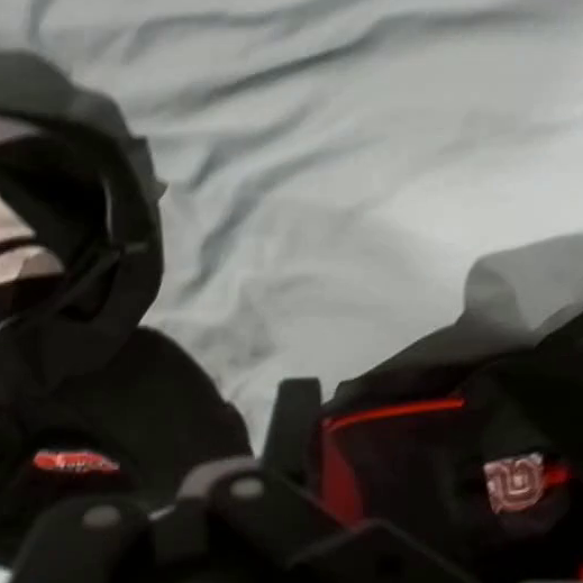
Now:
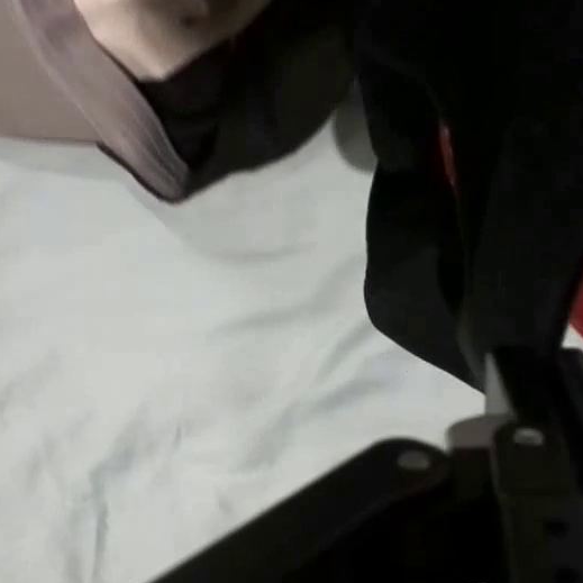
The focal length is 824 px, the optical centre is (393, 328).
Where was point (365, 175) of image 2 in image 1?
hidden
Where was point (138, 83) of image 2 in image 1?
out of view
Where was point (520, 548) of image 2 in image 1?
on the gripper
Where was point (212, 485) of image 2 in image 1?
out of view
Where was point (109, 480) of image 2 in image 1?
out of view
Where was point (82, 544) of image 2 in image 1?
out of view
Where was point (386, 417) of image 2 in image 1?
hidden
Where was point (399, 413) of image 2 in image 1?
hidden
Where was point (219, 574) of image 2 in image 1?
on the gripper
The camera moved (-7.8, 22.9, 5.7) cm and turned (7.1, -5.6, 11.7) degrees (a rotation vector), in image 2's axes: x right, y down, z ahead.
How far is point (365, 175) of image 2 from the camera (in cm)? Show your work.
Same point in image 1: hidden, so can't triangulate
Estimated depth ≈ 48.1 cm
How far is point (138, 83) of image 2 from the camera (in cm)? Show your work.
Same point in image 1: out of view, so can't triangulate
Estimated depth ≈ 43.5 cm
